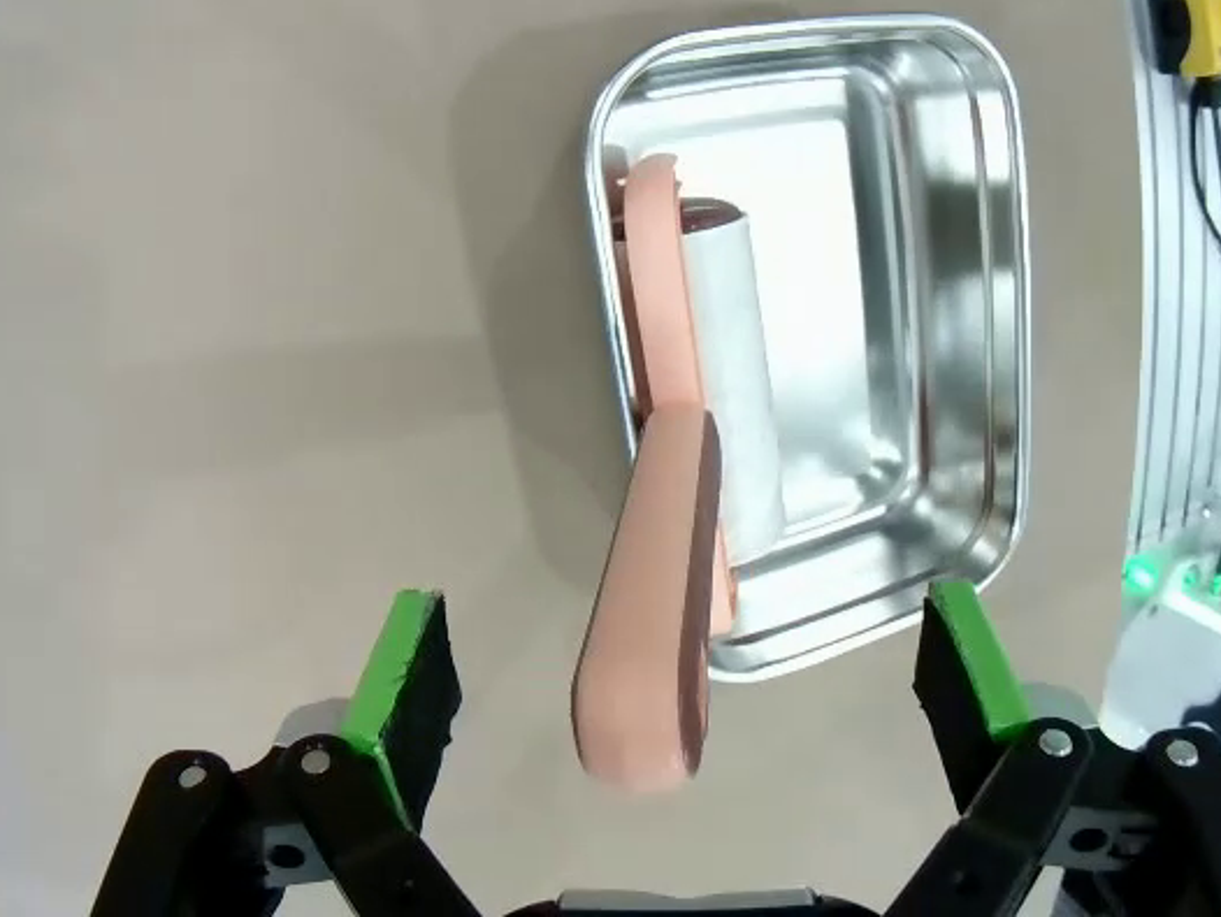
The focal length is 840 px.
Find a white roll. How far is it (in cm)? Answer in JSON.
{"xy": [718, 254], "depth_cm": 21.8}
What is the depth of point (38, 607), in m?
0.22
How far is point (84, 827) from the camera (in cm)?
24.5
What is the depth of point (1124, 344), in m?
0.34
